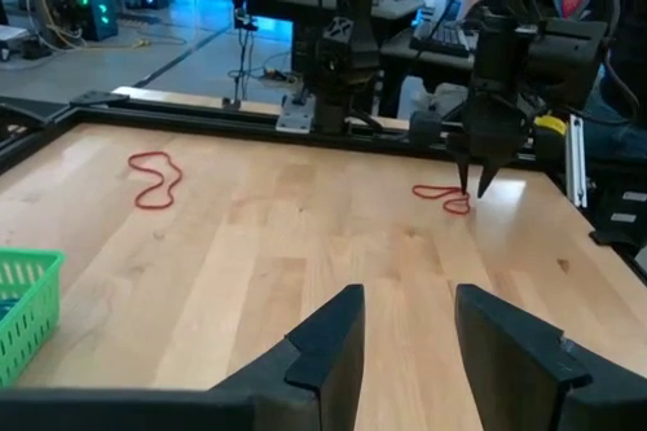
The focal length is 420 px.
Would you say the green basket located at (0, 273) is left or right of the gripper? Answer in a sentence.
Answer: That's left.
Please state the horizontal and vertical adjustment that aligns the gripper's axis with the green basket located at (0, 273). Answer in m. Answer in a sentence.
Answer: It's 0.272 m to the left and 0.068 m down in the gripper's frame.
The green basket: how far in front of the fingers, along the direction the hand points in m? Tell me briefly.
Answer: Looks like 0.166 m.
